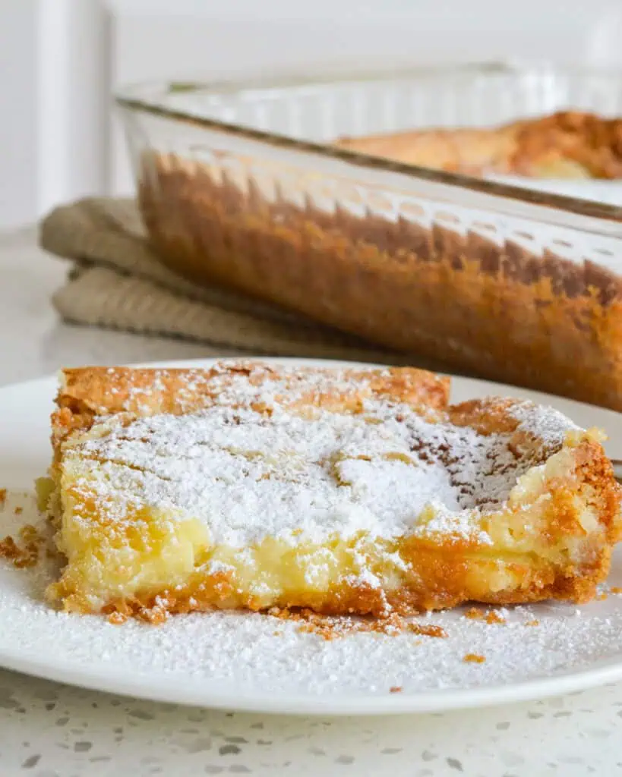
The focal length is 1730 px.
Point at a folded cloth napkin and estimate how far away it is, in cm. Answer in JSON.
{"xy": [172, 297], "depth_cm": 60.0}
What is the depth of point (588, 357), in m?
0.484
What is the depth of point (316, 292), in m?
0.553
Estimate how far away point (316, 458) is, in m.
0.393
